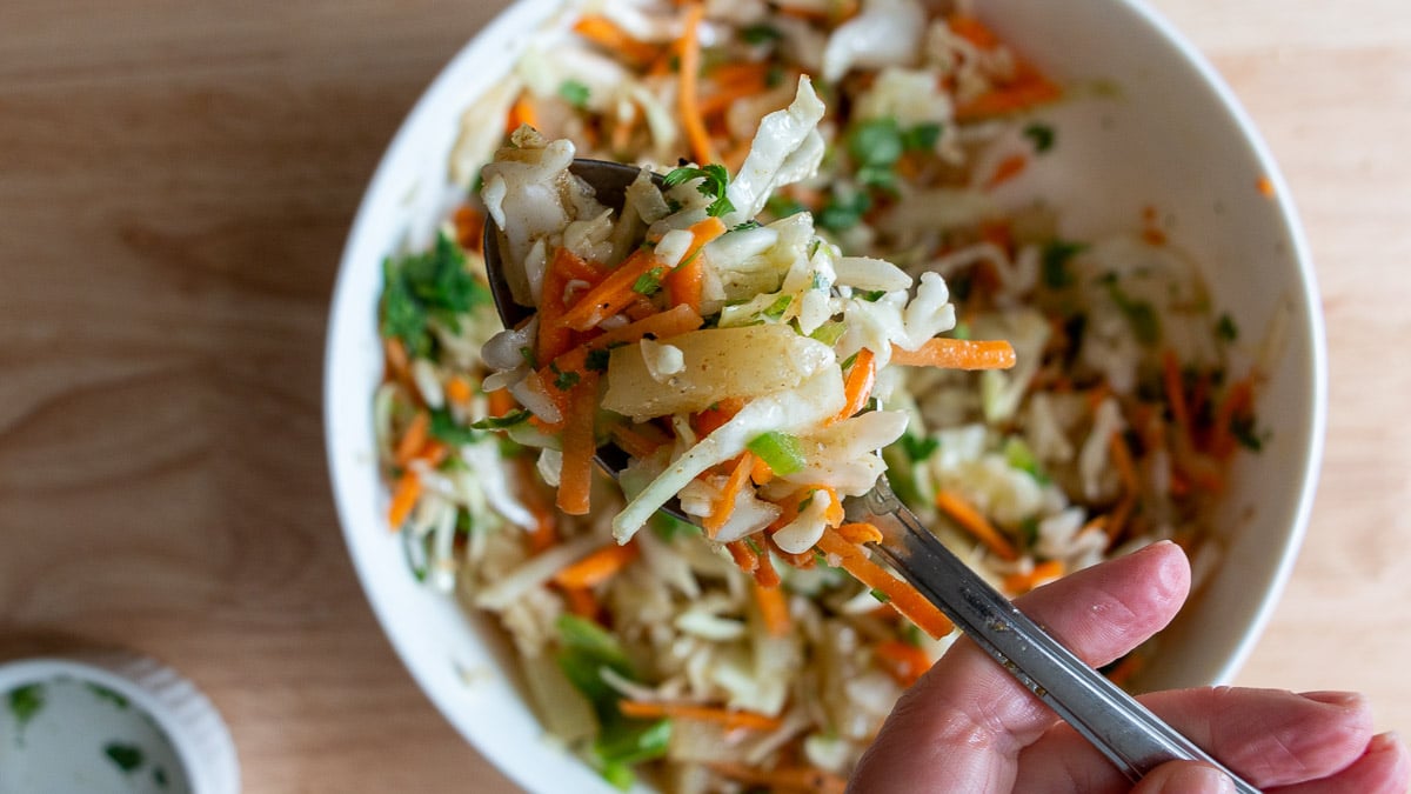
In camera coordinates, the metal spoon has a depth of 25.2 cm.
In camera coordinates, the chopped green herb at (428, 294) has a depth of 34.6 cm.
In camera coordinates, the shredded carrot at (700, 715) has a depth of 35.4 cm.
